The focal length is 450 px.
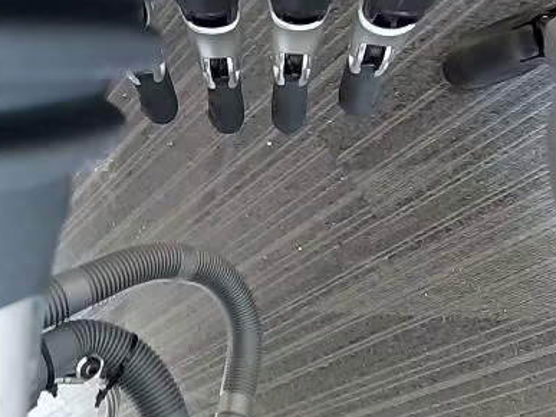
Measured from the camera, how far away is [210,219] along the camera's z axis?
30.87 inches

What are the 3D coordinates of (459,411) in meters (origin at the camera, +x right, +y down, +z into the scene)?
(0.287, 0.324, 0.752)

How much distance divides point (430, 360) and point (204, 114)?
530mm

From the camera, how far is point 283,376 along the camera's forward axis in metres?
0.846

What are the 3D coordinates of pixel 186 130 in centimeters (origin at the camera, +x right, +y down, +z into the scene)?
(-15.3, -13.0, 74.1)

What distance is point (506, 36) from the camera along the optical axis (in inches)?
20.57

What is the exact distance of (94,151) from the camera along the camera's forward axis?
0.201ft

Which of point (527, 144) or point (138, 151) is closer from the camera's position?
point (527, 144)

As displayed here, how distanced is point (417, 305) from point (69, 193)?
0.704 metres

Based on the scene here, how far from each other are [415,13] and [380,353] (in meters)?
0.702

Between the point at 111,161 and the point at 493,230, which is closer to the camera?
the point at 493,230

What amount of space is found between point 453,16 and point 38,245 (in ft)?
1.961

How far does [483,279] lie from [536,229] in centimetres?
10.0

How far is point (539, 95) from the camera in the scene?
55.9 cm

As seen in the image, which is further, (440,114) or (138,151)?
(138,151)

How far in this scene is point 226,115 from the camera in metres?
0.235

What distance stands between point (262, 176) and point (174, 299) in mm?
315

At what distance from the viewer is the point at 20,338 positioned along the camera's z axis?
8.3 centimetres

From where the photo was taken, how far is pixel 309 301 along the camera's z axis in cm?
77.5

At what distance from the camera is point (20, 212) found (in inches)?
2.48

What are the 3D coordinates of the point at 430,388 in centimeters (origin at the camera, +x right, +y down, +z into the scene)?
(24.4, 29.0, 75.6)
